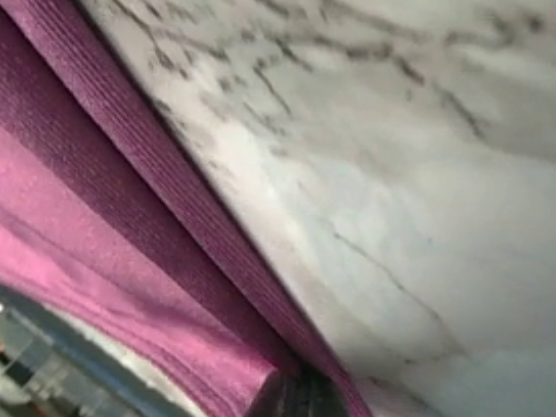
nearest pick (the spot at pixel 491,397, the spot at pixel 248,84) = The spot at pixel 248,84.
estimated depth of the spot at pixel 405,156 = 7 centimeters.
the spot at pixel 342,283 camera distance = 11 centimeters.
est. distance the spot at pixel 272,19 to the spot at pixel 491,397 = 6 centimeters.
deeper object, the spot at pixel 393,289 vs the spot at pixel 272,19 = The spot at pixel 393,289.
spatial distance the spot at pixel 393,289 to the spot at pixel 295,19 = 4 centimeters.
